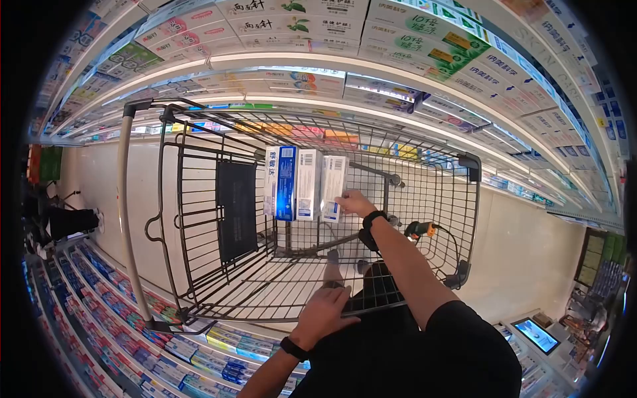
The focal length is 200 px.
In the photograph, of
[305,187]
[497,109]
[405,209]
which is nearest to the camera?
[497,109]

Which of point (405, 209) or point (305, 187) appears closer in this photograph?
point (305, 187)

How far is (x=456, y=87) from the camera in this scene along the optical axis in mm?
308

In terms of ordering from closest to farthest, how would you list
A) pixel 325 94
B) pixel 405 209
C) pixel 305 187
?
pixel 325 94, pixel 305 187, pixel 405 209

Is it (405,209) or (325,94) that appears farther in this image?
(405,209)

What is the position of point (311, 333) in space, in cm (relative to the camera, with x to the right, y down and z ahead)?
(-3.2, 24.8, 34.2)

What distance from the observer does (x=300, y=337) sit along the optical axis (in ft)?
1.11

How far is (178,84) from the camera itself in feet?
1.37

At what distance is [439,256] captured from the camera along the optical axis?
61.3cm

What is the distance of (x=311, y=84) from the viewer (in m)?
0.45

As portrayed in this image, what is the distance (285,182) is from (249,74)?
1.106ft

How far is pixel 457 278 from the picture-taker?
44.7 cm

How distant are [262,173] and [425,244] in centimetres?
64.3

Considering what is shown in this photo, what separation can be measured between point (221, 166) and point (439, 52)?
525 millimetres

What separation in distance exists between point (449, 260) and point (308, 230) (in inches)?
20.08

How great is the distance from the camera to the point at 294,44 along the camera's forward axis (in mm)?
283

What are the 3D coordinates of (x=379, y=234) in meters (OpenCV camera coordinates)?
(0.112, 0.062, 0.435)

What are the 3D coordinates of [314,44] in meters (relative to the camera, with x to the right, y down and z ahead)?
(-0.025, -0.293, 0.285)

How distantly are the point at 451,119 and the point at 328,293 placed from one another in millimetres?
564

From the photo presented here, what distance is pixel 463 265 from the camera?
18.25 inches

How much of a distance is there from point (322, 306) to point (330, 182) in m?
0.35

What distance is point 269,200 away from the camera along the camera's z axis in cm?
63.7
